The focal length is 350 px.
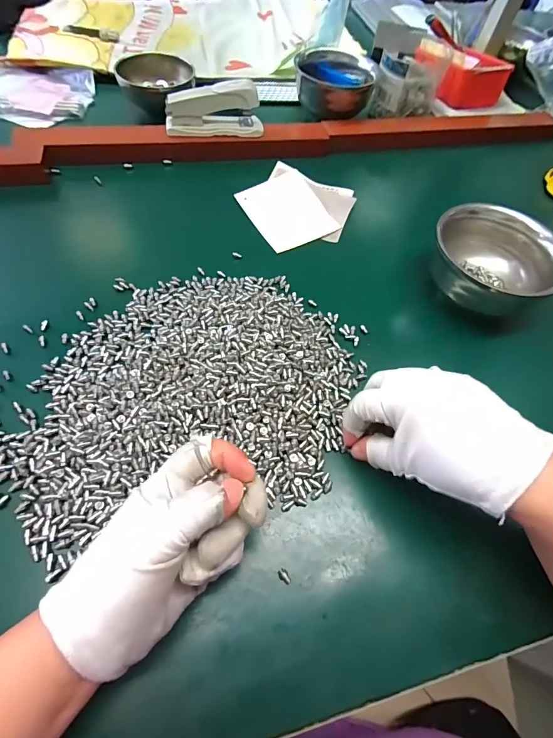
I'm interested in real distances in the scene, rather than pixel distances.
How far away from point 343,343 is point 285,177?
0.844 feet

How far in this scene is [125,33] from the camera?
649mm

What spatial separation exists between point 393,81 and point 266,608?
671 millimetres

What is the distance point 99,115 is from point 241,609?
651 mm

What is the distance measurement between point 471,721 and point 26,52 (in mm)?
1066

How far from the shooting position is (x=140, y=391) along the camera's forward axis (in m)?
0.289

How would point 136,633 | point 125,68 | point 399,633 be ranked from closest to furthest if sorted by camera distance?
point 136,633
point 399,633
point 125,68

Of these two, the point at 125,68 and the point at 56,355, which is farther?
the point at 125,68

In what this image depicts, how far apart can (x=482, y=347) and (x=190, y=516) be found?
0.373 m

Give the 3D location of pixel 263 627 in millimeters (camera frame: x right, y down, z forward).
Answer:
(-8, 162, 223)

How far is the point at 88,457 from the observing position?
261mm

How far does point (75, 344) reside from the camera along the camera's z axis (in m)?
0.316

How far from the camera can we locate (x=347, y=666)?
0.219m

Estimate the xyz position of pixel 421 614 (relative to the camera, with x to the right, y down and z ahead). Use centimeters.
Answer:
(9.6, 16.2, 23.4)

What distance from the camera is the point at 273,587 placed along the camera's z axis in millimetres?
235

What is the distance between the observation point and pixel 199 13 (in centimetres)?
72.2

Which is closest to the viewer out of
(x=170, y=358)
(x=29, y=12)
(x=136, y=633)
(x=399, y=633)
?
(x=136, y=633)

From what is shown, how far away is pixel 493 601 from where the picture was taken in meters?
0.239

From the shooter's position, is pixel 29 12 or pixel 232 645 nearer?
pixel 232 645

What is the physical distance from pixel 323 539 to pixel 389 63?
63.6 centimetres

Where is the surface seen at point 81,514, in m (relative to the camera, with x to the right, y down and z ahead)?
(-0.134, 0.100, 0.244)

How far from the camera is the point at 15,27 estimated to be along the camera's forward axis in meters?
0.625
